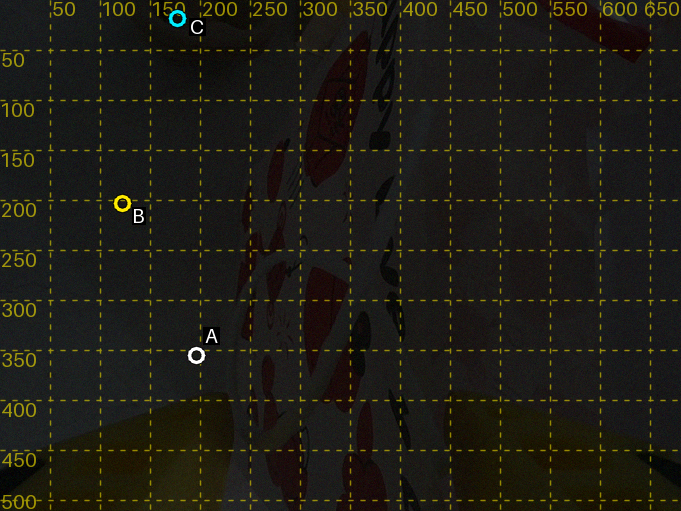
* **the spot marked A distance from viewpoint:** 304 millimetres.
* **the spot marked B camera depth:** 296 millimetres.
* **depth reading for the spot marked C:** 313 millimetres.
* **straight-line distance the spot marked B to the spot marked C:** 147 millimetres.
